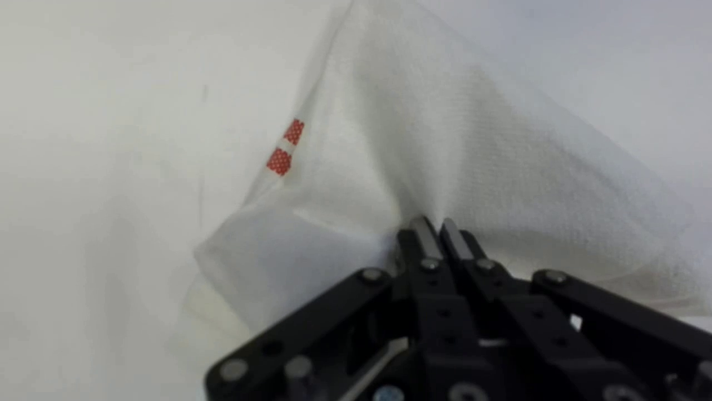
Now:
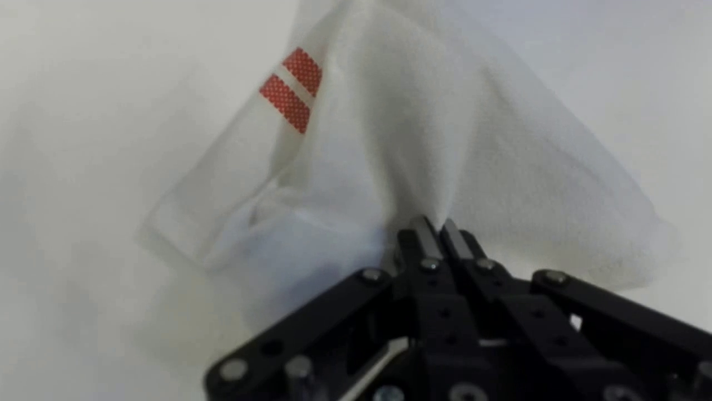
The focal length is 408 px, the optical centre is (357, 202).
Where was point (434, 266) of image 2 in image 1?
on the gripper
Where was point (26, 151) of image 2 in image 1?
hidden
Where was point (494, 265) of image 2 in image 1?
on the gripper
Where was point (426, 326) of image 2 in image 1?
on the gripper
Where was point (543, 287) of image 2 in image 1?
on the gripper
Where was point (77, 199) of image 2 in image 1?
hidden
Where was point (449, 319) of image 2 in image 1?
on the gripper
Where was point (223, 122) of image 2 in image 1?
hidden
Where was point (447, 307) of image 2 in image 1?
on the gripper
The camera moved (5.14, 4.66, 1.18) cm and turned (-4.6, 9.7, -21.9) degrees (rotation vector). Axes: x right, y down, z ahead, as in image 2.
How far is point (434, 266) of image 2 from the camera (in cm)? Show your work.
In image 1: it moves with the camera, so can't triangulate
Depth ≈ 12.7 cm
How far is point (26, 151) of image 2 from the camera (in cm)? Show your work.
In image 1: hidden, so can't triangulate
Depth ≈ 16.5 cm
